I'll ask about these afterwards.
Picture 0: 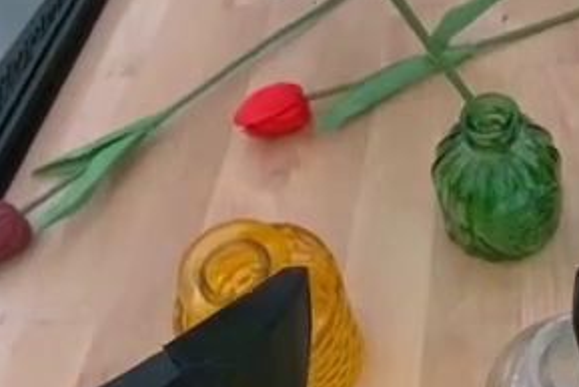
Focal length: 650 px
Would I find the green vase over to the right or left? Right
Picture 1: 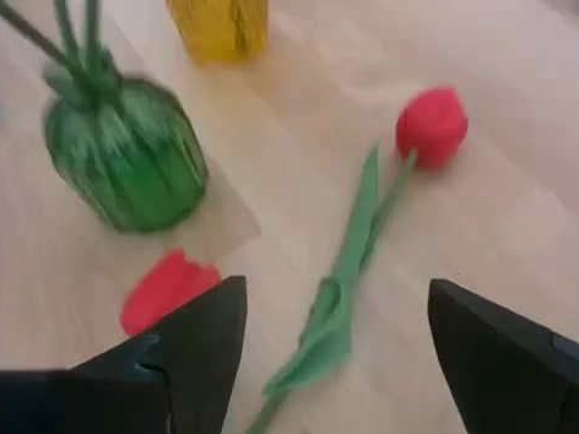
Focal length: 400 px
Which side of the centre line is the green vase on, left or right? Left
